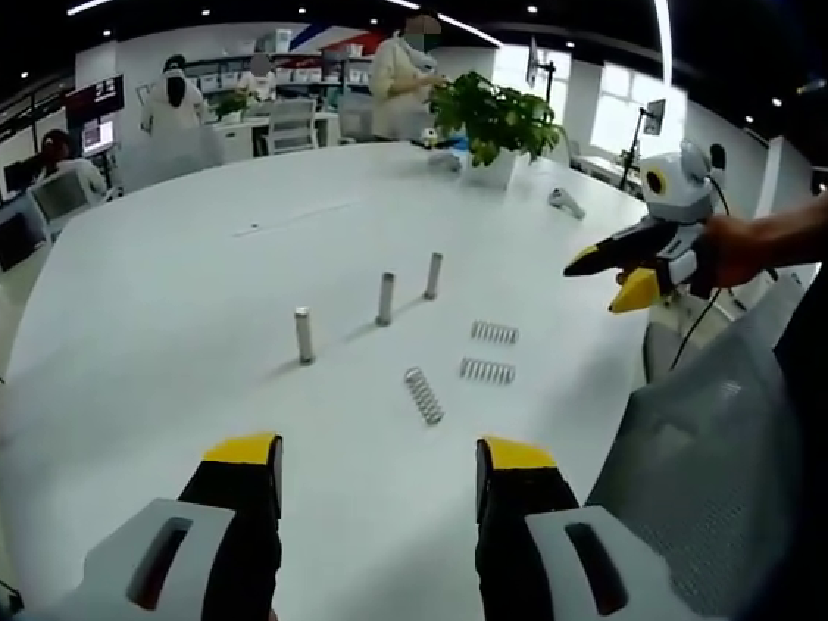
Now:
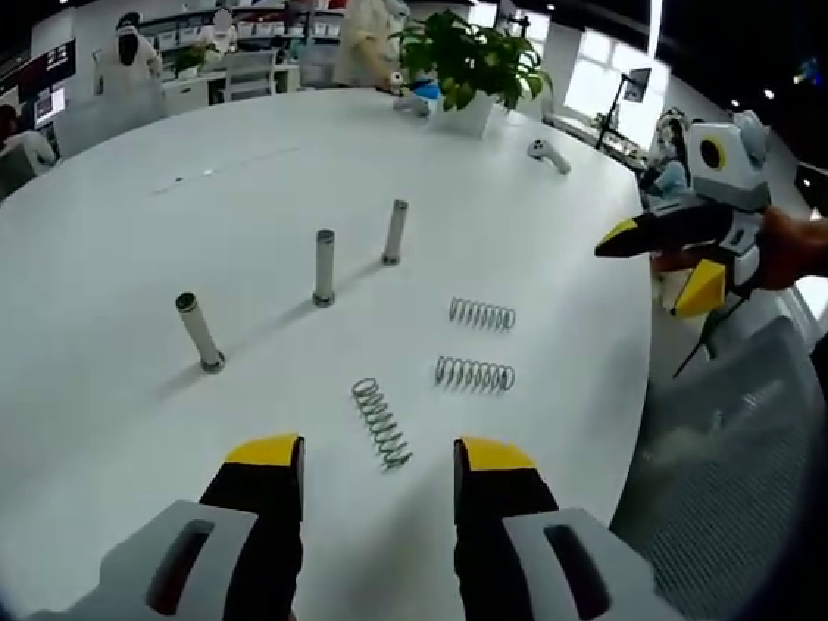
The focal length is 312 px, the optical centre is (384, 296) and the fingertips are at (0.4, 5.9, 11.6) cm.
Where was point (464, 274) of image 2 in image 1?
[484, 303]
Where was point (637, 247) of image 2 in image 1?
[599, 266]
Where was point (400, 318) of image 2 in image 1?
[437, 334]
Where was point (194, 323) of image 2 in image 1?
[305, 328]
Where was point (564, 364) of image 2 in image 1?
[555, 367]
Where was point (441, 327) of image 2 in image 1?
[465, 340]
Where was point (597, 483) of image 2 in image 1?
[583, 454]
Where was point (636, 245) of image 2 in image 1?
[598, 264]
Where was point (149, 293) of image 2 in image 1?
[233, 314]
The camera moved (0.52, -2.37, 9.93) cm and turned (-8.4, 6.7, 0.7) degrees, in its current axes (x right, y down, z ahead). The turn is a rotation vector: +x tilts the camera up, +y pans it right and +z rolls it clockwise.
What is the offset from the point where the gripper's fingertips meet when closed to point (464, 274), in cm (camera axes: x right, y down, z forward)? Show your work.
Same point in image 1: (484, 303)
Lens distortion: too large to triangulate
Estimated depth ≈ 27.6 cm
Right of the camera = (x − centre x) × depth / focal length = (464 − 384) × 27.6 / 312 = 7.1 cm
Down from the camera = (y − centre y) × depth / focal length = (274 − 296) × 27.6 / 312 = -1.9 cm
Offset = (right, down, depth) − fingertips = (7.1, -1.9, 27.6) − (0.4, 5.9, 11.6) = (6.7, -7.8, 16.0) cm
Between the fingers? no
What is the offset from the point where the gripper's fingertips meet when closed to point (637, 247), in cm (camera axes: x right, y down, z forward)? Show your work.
Same point in image 1: (599, 266)
Lens distortion: too large to triangulate
Estimated depth ≈ 19.6 cm
Right of the camera ≈ 21.4 cm
Down from the camera ≈ -4.1 cm
Offset = (right, down, depth) − fingertips = (21.4, -4.1, 19.6) − (0.4, 5.9, 11.6) = (21.0, -10.0, 8.0) cm
Between the fingers? no
